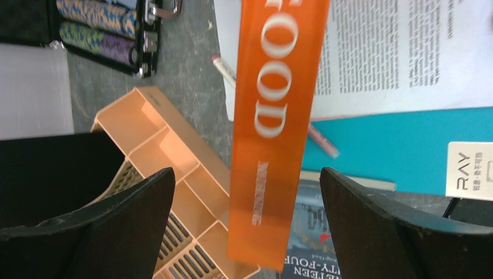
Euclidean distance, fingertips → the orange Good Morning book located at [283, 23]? about 8.2 cm
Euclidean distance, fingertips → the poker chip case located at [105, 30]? about 40.0 cm
